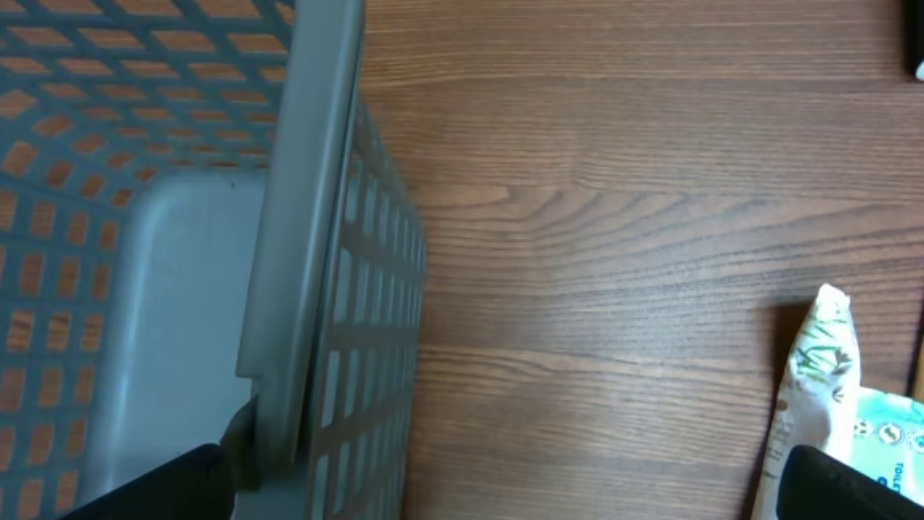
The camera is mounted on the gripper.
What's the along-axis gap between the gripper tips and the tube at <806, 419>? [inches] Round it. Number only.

7

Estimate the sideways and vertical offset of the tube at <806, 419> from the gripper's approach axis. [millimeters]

right 196; down 145

